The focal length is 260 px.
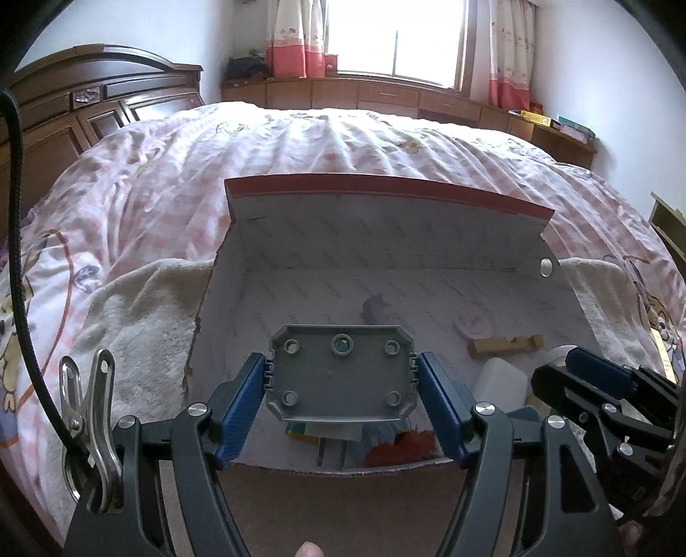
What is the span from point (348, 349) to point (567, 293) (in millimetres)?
204

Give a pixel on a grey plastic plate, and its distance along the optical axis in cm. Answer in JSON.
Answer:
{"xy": [341, 377], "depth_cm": 11.1}

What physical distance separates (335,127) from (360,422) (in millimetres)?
492

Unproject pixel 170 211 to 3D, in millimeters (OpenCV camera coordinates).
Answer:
(-229, -102, 285)

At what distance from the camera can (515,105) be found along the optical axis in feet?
5.653

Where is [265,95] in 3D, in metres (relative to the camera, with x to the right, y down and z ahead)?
(-0.653, -1.609, 1.699)

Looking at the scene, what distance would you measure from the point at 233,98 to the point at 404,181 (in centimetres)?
236.1

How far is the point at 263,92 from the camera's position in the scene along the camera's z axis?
1678 millimetres

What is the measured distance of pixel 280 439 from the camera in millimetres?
141

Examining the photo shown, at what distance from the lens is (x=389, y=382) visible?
0.110 meters

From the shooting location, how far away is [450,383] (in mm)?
90

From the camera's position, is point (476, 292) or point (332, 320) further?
point (476, 292)

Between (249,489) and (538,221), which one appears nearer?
(249,489)

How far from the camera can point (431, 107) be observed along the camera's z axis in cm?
179.8

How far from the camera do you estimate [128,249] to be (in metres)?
0.256

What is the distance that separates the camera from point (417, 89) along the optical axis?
5.562 ft

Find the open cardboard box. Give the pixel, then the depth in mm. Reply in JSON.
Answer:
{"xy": [385, 240], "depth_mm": 212}

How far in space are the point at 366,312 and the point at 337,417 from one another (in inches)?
4.27

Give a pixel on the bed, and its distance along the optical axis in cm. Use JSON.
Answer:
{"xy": [343, 137], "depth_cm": 40.3}
